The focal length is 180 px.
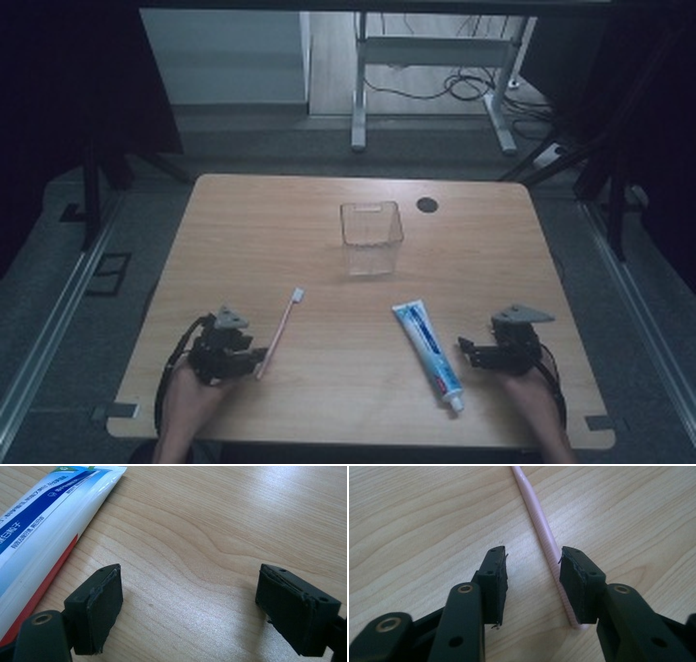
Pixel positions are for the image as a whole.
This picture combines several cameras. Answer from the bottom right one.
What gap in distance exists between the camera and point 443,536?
0.131m

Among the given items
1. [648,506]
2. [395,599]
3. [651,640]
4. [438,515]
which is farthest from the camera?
[648,506]

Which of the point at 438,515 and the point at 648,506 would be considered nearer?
the point at 438,515

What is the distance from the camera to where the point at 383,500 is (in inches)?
5.30

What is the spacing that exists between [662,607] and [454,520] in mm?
168

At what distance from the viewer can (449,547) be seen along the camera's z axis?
12.9 cm

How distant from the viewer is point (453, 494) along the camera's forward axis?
142 mm

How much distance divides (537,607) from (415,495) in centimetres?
12.7

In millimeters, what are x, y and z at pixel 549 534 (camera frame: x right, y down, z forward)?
(20, -23, 135)

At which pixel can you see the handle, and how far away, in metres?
(541, 518), 0.137 metres

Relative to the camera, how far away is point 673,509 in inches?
6.29

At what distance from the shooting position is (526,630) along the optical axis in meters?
0.117

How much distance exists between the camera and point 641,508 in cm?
15.6

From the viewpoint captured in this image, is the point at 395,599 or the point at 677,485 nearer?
the point at 395,599

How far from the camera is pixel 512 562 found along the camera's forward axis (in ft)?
0.426

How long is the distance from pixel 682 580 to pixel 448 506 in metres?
0.193

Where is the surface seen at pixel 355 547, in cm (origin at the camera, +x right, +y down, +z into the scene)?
(-11.5, -1.1, 12.2)

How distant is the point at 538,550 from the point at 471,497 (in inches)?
2.72
